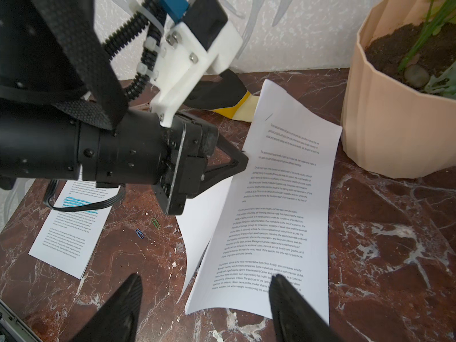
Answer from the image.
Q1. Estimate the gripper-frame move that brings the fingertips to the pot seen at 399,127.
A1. right 8.8 inches; up 1.3 inches; forward 6.3 inches

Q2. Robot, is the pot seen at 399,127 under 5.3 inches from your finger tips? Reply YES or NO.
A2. NO

